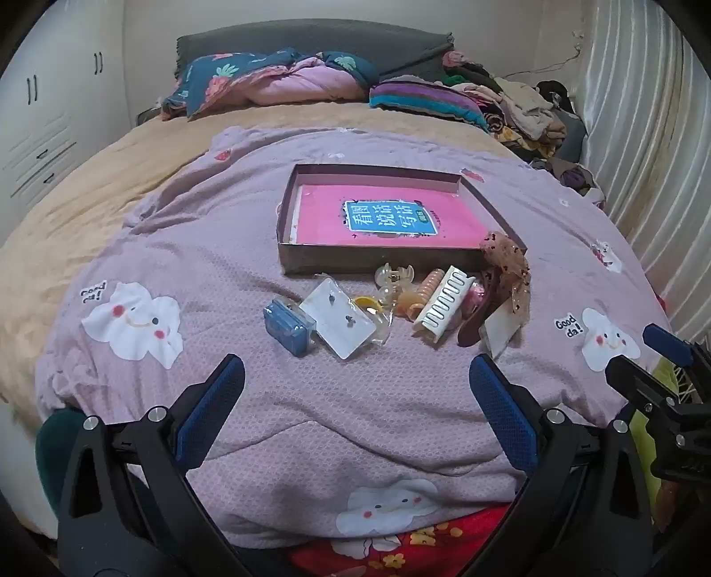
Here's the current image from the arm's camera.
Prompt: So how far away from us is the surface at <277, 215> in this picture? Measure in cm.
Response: 36.2 centimeters.

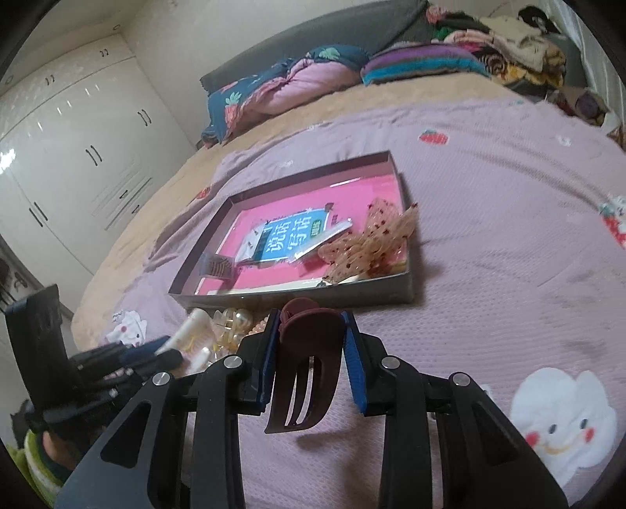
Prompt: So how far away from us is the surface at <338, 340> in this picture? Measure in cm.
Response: 10.5 centimeters.

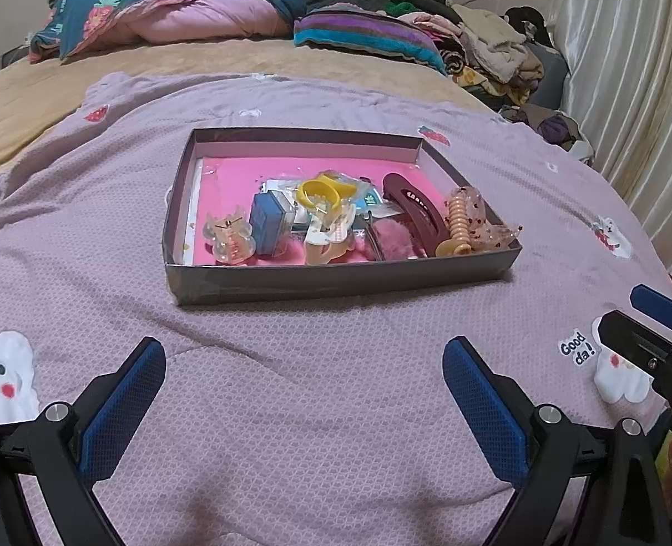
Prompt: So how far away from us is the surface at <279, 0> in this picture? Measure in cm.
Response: 98.7 centimeters.

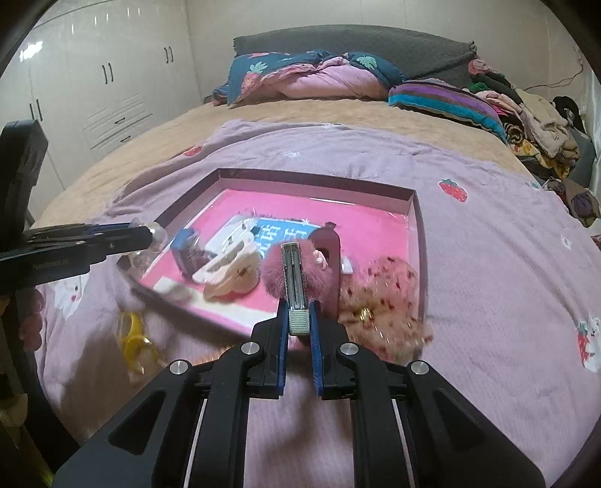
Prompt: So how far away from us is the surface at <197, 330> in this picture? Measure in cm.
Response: 18.6 centimeters.

